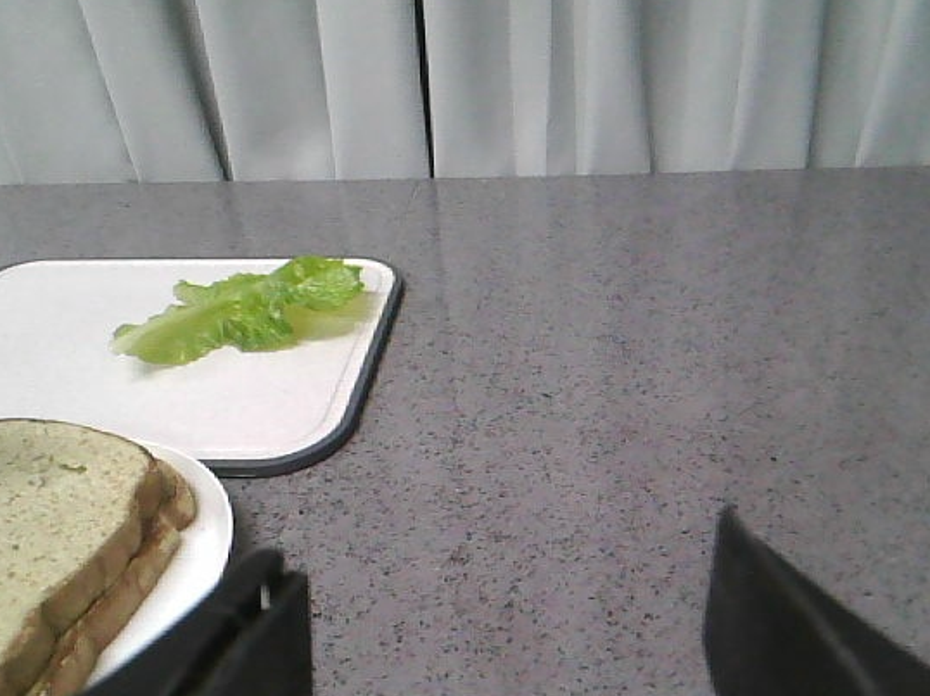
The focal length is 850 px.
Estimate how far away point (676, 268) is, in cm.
61.8
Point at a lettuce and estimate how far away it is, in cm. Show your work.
Position in the image: (251, 313)
Edge pixels: (113, 340), (362, 287)
Apparent size = sqrt((362 - 113)^2 + (340 - 287)^2) = 255 px
Actual size: about 15.3 cm
Depth = focal length * actual size / apparent size = 850 * 15.3 / 255 = 51.0 cm
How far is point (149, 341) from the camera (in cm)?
51.5
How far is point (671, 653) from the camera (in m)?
0.333
